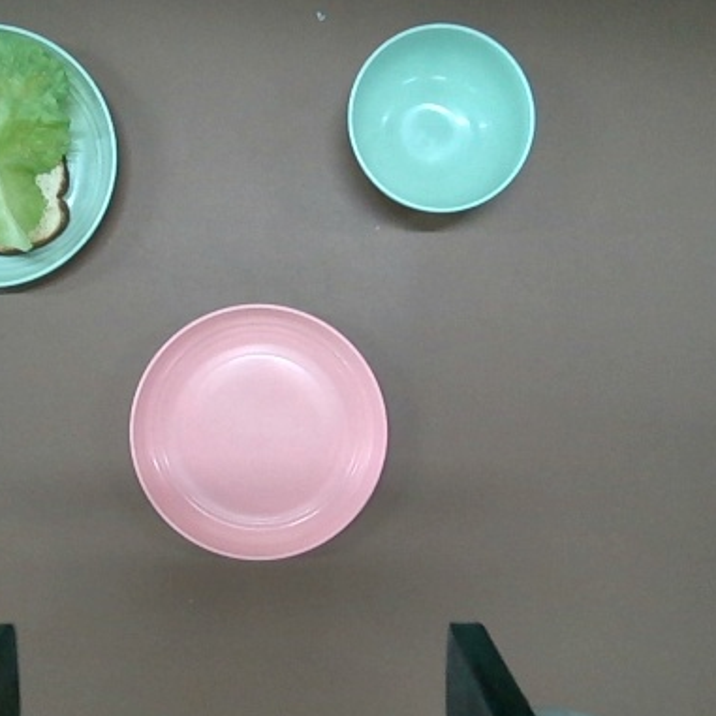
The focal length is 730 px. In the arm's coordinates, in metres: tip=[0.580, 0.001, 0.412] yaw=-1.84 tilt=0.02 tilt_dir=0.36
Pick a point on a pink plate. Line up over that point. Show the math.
Pink plate: pixel (260, 431)
Spot straight below the gripper: (274, 405)
Gap right in the picture ~ -0.012 m
Gap up in the picture ~ -0.021 m
Picture right, in the arm's axes = (cos(yaw), sin(yaw)) = (cos(-1.84), sin(-1.84)) = (-0.266, -0.964)
Picture up, in the arm's axes = (-sin(yaw), cos(yaw)) = (0.964, -0.266)
Move = gap right * picture right + gap up * picture up = -0.012 * (-0.266, -0.964) + (-0.021) * (0.964, -0.266) = (-0.017, 0.017) m
Target = tip + move = (0.580, 0.001) + (-0.017, 0.017) = (0.563, 0.018) m
Distance to move = sqrt((-0.017)**2 + 0.017**2) = 0.024 m
Lined up before the move (within 0.02 m)? 0.024 >= 0.02, so no
